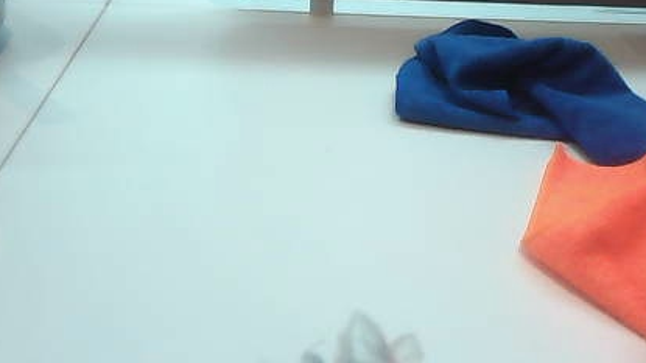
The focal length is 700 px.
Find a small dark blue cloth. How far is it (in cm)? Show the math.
Pixel: (475, 77)
Edge pixels: (527, 136), (550, 37)
Apparent size = sqrt((550 - 527)^2 + (136 - 37)^2) = 102 px
Physical size: about 7.7 cm
Depth = focal length * physical size / apparent size = 700 * 7.7 / 102 = 52.8 cm
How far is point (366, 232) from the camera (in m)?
0.39
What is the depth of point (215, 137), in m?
0.47
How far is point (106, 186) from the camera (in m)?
0.41
